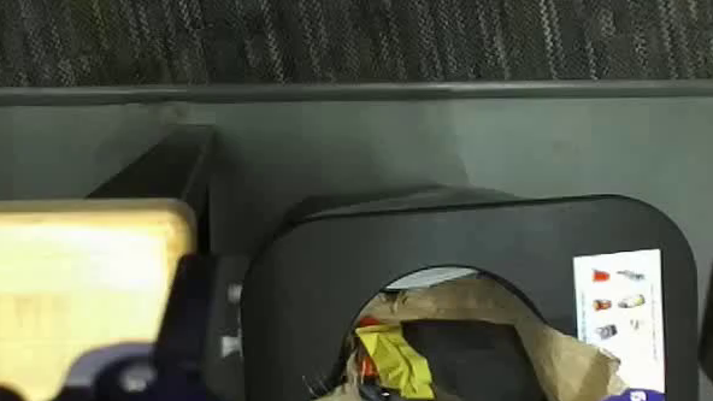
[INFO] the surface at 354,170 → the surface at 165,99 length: 29 centimetres
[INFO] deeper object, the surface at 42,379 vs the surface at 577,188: The surface at 577,188
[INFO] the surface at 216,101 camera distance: 125 centimetres
